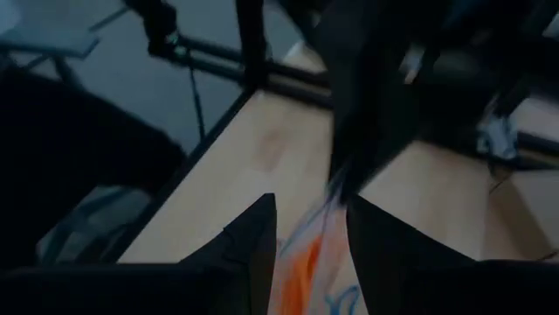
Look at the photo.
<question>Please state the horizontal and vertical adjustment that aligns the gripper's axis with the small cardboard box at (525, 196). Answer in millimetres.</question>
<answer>Right 292 mm; down 112 mm.</answer>
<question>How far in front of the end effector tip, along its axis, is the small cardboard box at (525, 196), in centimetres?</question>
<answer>21.6 cm.</answer>
